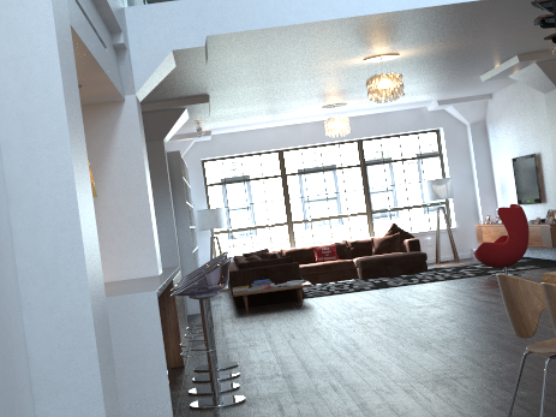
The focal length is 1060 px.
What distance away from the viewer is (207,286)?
730 centimetres

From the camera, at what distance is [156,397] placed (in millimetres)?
7123

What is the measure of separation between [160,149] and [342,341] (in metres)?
5.74

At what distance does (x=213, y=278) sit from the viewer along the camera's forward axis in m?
7.30

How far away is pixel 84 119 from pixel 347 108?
381 inches

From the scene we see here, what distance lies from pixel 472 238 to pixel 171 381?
12784 millimetres

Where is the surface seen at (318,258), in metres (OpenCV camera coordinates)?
(0.73, 0.92, 19.37)

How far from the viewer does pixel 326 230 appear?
20975 mm

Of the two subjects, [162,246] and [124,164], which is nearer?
[124,164]

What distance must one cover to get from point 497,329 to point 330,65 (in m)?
4.59

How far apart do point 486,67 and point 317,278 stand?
519 cm

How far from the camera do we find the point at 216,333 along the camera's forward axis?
12.4m

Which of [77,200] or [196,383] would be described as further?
[196,383]

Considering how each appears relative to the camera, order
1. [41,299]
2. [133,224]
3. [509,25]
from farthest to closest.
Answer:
[509,25]
[133,224]
[41,299]

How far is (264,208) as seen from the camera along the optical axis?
20873 mm

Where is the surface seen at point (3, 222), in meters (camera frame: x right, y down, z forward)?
(-1.15, 0.06, 4.39)

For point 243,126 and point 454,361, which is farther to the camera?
point 243,126

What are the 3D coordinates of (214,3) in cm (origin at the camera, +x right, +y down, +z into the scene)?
(-59, -189, 983)

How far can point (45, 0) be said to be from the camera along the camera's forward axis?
4.57 metres

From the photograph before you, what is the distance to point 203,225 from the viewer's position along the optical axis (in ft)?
65.5

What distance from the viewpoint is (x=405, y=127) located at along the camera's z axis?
20721 millimetres

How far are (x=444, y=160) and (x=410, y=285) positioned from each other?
5.63 m

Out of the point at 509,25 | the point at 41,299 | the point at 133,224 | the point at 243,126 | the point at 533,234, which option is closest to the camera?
the point at 41,299
